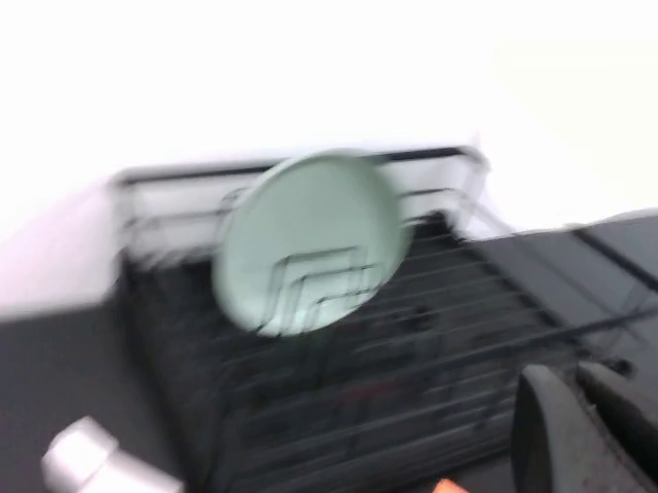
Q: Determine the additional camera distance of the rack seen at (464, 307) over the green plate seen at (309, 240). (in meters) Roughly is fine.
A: 0.10 m.
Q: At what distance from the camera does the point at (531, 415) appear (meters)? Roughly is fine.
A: 0.10 m.
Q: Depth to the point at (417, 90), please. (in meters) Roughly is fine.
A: 0.69 m.
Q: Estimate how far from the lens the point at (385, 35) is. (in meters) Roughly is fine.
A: 0.62 m.
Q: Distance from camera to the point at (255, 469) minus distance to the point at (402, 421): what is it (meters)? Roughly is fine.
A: -0.07 m.
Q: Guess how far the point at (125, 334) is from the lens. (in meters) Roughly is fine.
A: 0.57 m.
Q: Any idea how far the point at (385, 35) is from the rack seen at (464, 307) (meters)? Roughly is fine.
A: 0.30 m.
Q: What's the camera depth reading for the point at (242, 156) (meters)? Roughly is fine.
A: 0.63 m.
